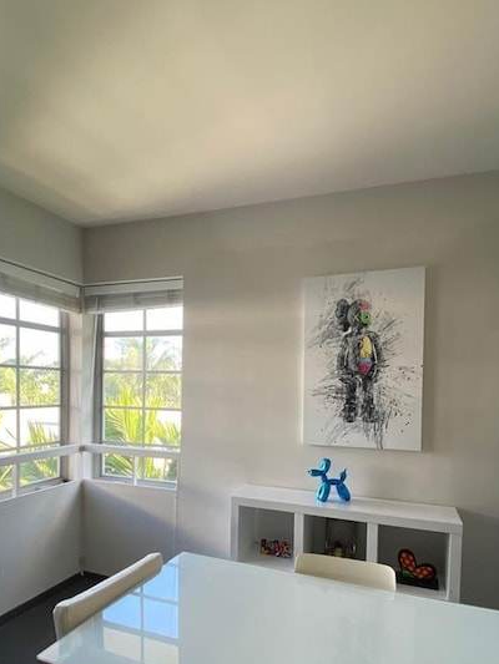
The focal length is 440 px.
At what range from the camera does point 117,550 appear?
284 centimetres

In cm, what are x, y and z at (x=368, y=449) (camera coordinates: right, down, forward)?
(66, 67, 237)

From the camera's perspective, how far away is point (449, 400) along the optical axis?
2302 mm

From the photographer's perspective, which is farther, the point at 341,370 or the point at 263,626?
the point at 341,370

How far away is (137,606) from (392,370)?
1718mm

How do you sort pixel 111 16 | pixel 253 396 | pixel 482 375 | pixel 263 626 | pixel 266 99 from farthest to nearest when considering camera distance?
pixel 253 396 → pixel 482 375 → pixel 266 99 → pixel 111 16 → pixel 263 626

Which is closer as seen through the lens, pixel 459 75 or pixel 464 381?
pixel 459 75

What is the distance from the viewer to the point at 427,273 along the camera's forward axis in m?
2.43

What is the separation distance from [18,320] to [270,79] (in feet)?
6.54

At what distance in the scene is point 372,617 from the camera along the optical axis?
1.24 metres

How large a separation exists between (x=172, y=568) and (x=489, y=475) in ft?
5.46

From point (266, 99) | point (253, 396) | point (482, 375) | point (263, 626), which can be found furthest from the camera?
point (253, 396)

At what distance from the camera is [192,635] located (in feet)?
3.66

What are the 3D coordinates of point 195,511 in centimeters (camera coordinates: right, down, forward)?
(-36, 119, 268)

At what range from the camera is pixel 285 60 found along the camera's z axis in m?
1.65

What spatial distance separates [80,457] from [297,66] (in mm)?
2657

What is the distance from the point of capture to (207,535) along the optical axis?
103 inches

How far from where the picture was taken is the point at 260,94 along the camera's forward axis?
5.98 feet

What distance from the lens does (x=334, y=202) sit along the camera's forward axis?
2.67m

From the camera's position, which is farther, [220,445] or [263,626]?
[220,445]

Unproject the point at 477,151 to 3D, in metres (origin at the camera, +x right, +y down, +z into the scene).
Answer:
(1.04, -0.79, 2.23)

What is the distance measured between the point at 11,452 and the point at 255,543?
1597 millimetres

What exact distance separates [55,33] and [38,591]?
2.88 m
